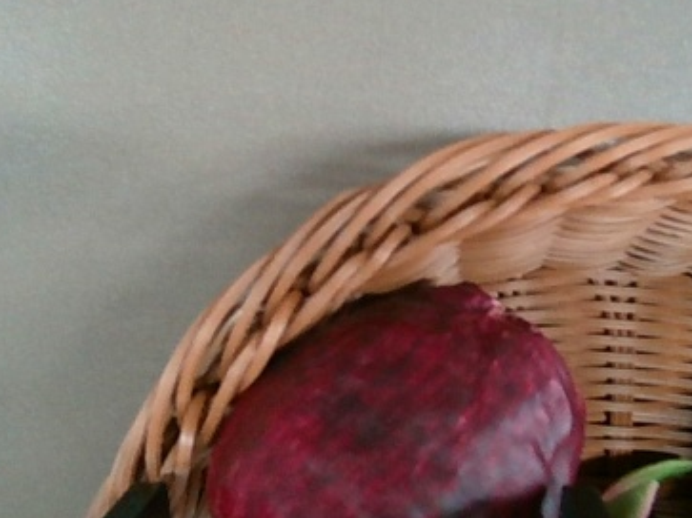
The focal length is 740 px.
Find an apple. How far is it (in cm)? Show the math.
Location: (395, 480)
Edge pixels: (206, 494), (561, 494)
Size in pixels = 561 - 206 = 355 px
Actual size ≈ 6.7 cm
Depth = focal length * actual size / size in pixels = 740 * 6.7 / 355 = 14.0 cm
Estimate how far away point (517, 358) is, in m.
0.142
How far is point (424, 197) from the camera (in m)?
0.152
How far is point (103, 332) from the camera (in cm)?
20.8
